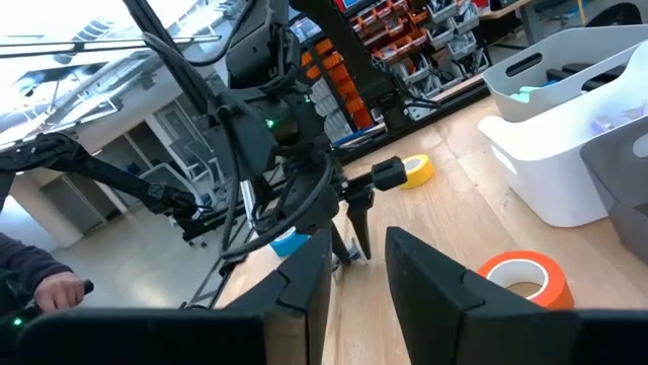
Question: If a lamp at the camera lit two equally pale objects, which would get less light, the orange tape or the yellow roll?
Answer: The yellow roll.

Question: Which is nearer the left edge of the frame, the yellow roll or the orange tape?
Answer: The yellow roll.

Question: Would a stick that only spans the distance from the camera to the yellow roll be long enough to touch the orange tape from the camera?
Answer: Yes.

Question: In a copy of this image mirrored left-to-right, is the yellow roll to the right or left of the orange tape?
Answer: Right.

